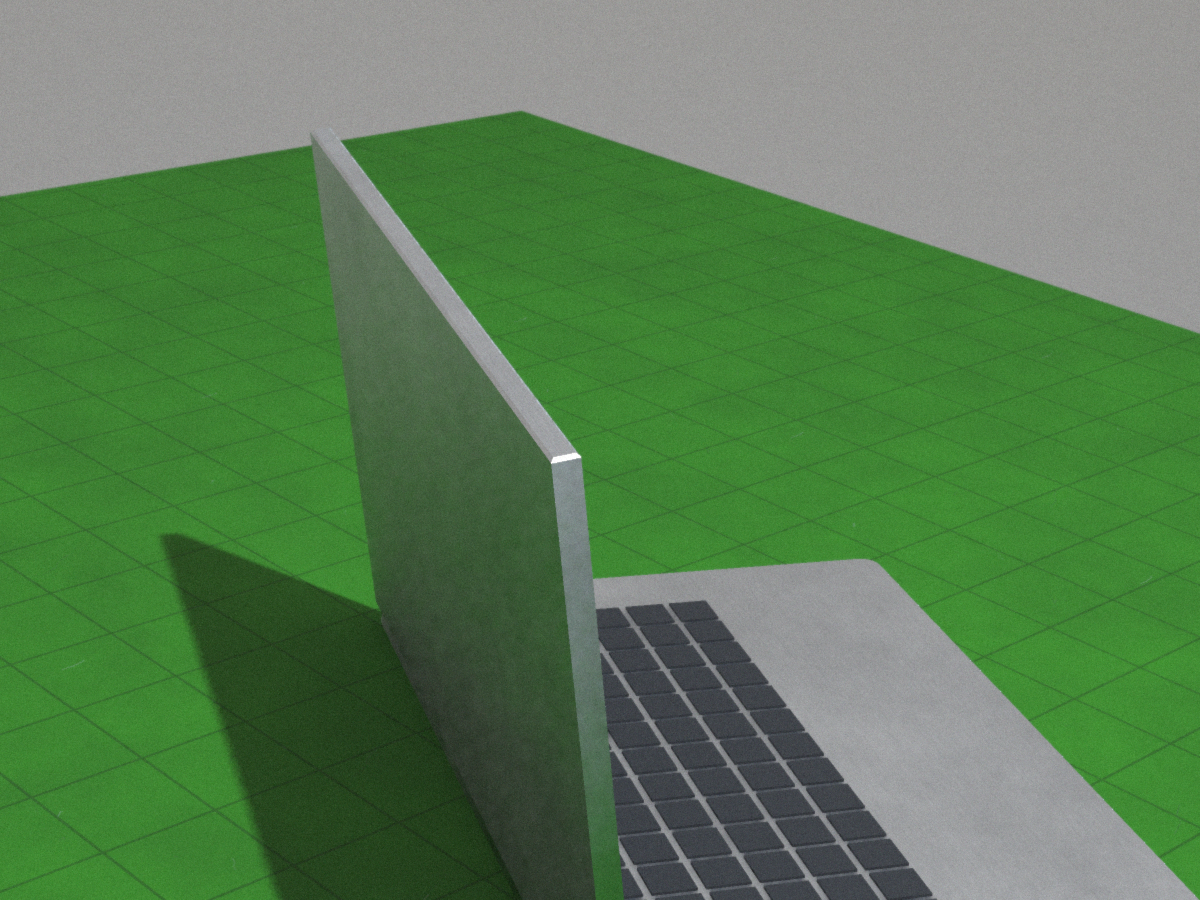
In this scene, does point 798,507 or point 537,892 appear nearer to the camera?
point 537,892

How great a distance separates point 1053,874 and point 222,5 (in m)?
4.498

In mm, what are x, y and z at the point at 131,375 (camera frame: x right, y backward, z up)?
(-241, -1218, 38)

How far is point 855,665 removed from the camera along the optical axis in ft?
3.079

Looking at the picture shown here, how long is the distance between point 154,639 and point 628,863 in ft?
0.824

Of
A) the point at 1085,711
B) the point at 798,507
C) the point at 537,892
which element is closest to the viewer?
the point at 537,892

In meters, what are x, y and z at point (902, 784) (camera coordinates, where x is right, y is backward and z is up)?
(0.109, -0.853, -0.121)

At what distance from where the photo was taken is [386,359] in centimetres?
82.3

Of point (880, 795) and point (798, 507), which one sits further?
point (798, 507)

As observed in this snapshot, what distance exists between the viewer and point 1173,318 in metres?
3.468

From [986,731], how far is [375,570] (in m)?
0.251

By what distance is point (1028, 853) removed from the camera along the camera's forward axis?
815 millimetres

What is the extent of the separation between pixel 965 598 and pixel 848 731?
0.536 ft

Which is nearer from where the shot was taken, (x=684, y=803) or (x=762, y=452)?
(x=684, y=803)

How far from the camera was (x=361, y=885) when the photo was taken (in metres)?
0.792

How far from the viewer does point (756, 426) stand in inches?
47.51

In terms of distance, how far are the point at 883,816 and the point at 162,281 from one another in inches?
26.53

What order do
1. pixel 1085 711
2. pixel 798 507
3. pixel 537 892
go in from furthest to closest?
pixel 798 507
pixel 1085 711
pixel 537 892

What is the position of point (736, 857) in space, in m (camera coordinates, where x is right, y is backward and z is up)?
(0.046, -0.800, -0.138)

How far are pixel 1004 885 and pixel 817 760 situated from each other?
0.095 meters

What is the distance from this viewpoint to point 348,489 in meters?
1.099

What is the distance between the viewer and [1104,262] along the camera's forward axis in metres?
3.709

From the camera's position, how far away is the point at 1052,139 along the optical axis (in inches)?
174.18
